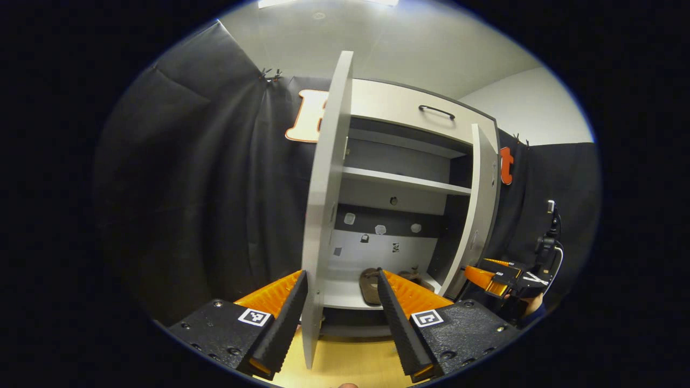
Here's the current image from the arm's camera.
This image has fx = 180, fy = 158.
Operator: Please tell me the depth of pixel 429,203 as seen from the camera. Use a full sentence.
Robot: Looking through the camera, pixel 429,203 is about 26.2 inches away.
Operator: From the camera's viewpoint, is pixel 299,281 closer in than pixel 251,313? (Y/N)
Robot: N
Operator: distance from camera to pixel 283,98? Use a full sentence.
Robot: In camera coordinates, pixel 283,98 has a depth of 26.4 inches.
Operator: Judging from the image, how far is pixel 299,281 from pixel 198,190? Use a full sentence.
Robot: A straight line from pixel 299,281 to pixel 198,190 would be 19.9 inches long.
